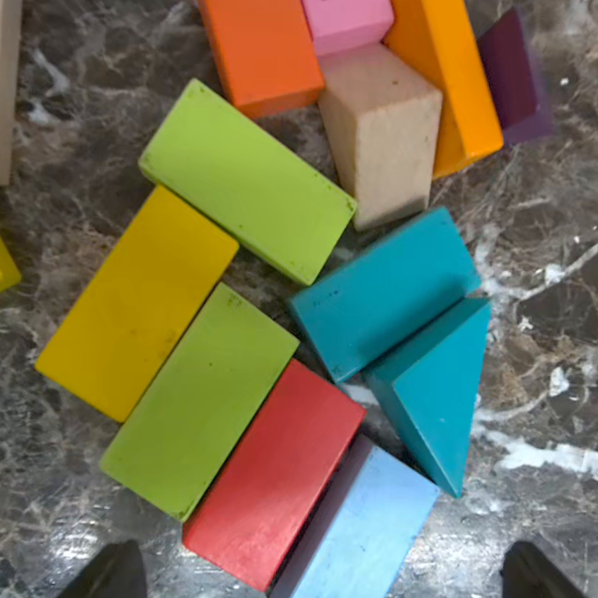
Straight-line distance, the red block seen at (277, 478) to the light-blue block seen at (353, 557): 4 centimeters.
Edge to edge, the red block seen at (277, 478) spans 3 centimeters.
